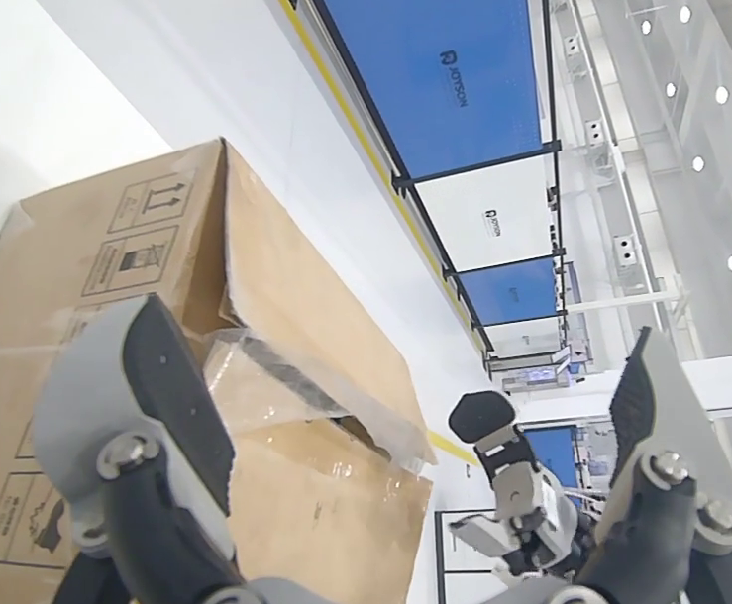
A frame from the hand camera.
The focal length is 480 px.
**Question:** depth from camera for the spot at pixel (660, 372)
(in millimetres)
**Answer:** 98 millimeters

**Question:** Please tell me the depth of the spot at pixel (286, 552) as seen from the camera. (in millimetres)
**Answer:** 240 millimeters

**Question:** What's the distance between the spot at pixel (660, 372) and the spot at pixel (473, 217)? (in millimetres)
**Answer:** 3452 millimeters

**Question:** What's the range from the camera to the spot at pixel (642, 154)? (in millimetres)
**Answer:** 6263 millimeters

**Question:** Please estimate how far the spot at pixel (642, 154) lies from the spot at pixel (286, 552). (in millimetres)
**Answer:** 7494 millimeters

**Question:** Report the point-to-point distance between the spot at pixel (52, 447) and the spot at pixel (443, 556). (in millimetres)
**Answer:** 3347 millimeters

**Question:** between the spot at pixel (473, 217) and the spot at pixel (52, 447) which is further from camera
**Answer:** The spot at pixel (473, 217)

